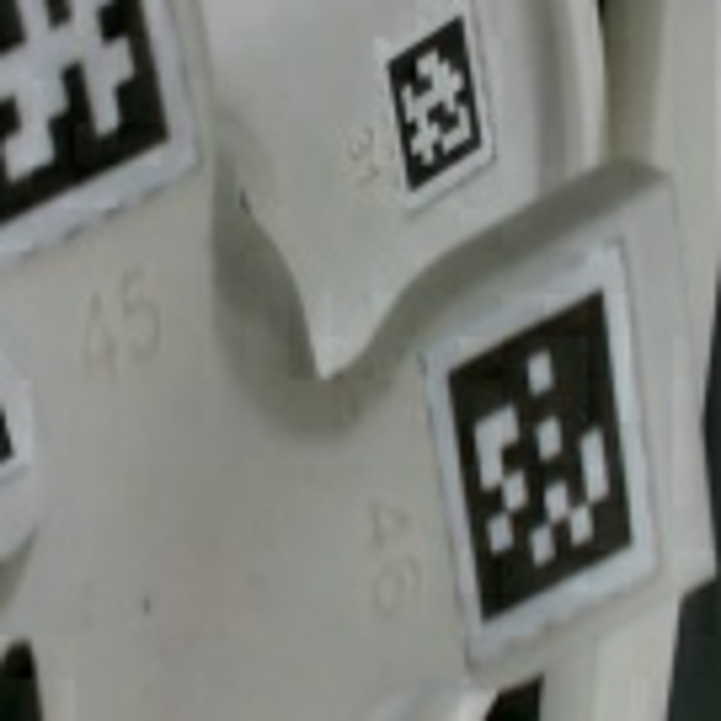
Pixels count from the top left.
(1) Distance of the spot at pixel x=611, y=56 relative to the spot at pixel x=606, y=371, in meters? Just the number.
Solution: 0.121
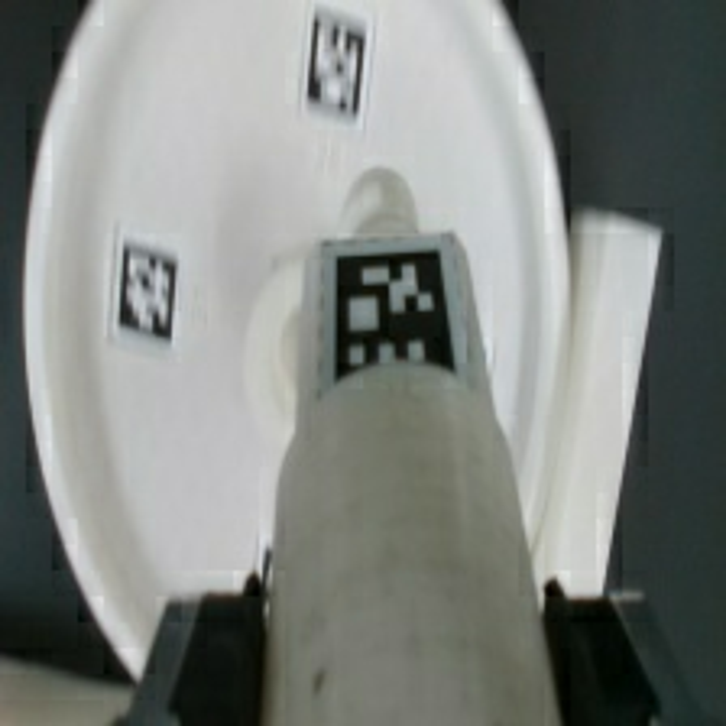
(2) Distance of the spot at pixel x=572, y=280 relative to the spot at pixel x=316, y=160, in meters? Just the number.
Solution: 0.103
